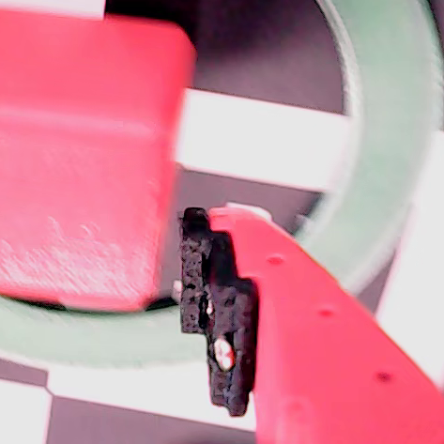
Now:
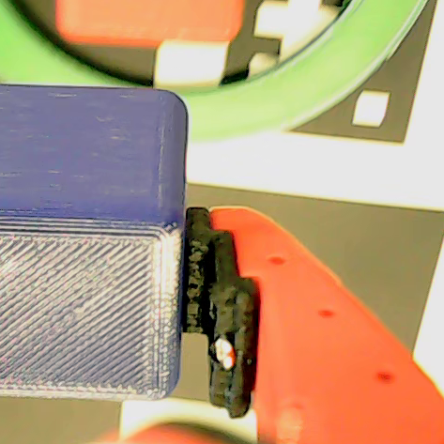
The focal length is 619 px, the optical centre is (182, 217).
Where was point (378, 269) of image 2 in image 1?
out of view
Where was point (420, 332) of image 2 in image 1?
out of view
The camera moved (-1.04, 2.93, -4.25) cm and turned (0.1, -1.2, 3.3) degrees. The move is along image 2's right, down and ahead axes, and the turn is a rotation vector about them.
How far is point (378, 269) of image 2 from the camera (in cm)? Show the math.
In image 1: out of view, so can't triangulate
Estimated depth ≈ 11.3 cm
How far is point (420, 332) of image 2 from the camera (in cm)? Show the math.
In image 1: out of view, so can't triangulate
Estimated depth ≈ 11.9 cm
